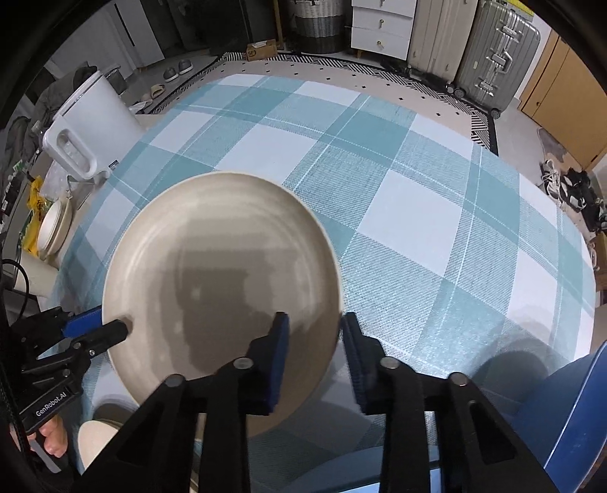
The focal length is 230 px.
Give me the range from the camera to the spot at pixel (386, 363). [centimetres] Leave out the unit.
7.2
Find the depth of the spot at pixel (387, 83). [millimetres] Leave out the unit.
1034
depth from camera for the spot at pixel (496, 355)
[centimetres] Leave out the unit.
14.6
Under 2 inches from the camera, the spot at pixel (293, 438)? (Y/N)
N
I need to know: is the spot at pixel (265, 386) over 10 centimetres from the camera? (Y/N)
N
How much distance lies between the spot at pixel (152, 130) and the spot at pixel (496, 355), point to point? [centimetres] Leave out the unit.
52.7
